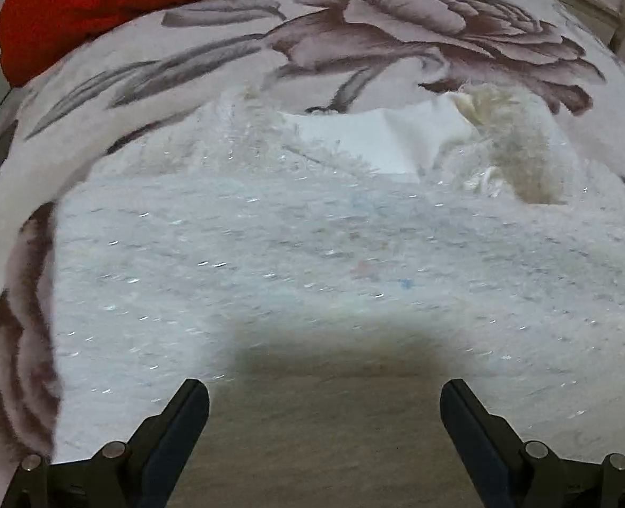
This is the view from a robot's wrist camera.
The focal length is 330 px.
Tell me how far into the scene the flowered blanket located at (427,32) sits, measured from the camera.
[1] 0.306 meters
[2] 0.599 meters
[1]
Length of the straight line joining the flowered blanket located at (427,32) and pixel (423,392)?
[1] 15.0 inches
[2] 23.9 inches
[1]
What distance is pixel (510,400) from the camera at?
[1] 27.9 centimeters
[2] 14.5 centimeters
[2]
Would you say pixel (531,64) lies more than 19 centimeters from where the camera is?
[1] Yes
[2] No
[1]
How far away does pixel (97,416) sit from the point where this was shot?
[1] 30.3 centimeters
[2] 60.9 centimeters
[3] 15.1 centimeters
[3]
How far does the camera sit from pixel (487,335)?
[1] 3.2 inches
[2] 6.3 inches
[2]
